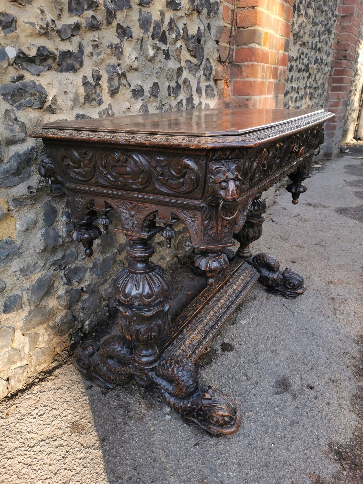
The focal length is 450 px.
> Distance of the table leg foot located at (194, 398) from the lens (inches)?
The depth is 57.9 in.
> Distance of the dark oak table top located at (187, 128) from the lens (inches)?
The depth is 47.0 in.
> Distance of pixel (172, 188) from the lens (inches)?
The depth is 46.8 in.
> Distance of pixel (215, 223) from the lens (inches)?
The depth is 47.8 in.
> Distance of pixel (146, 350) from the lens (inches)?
The depth is 59.1 in.
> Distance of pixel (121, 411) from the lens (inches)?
The depth is 60.3 in.
